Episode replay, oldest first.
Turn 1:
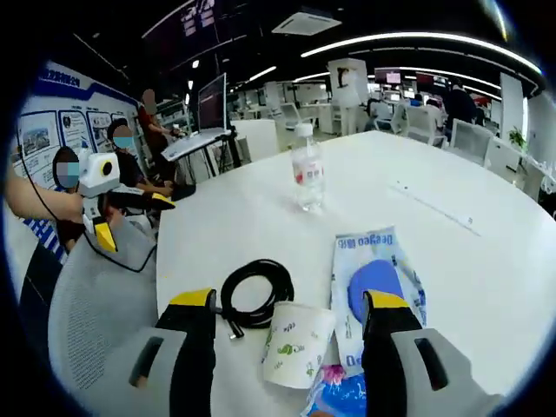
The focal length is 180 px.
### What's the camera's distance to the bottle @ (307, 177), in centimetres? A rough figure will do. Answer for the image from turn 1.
About 33 cm.

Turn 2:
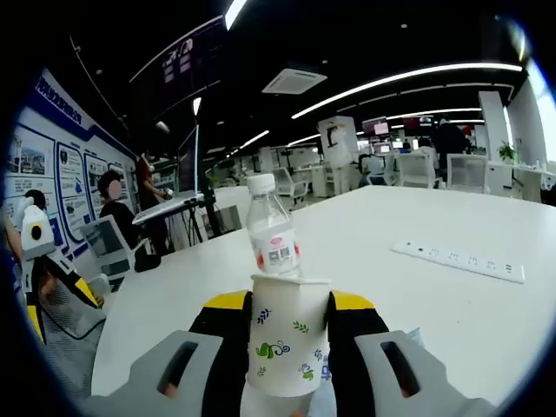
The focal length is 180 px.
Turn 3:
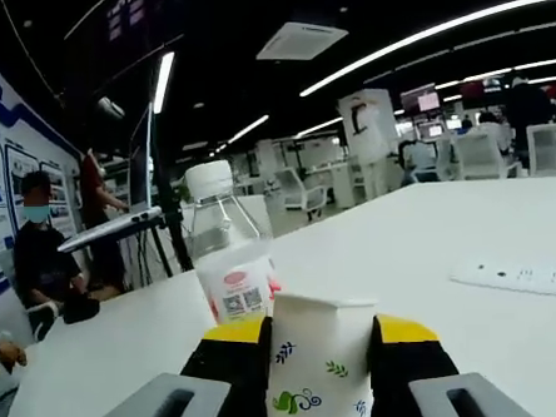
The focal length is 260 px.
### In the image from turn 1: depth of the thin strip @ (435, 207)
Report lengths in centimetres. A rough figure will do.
About 32 cm.

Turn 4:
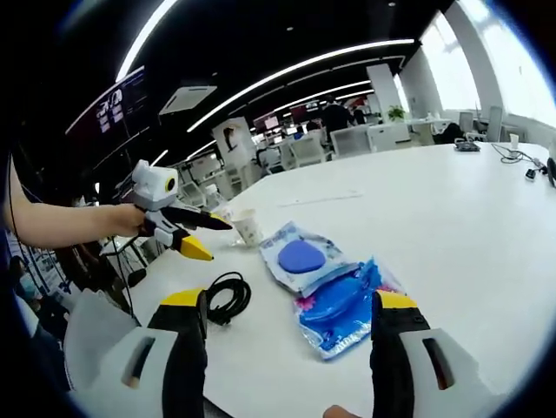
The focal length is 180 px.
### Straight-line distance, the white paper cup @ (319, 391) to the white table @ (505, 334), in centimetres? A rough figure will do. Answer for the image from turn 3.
About 17 cm.

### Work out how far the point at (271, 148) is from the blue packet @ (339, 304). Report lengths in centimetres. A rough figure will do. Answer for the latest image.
About 356 cm.

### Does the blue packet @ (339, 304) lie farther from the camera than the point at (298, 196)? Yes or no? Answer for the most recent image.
No.

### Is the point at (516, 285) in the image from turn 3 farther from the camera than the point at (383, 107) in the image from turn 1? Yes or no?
No.

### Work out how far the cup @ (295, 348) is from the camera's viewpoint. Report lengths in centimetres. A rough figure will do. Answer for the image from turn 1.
About 12 cm.

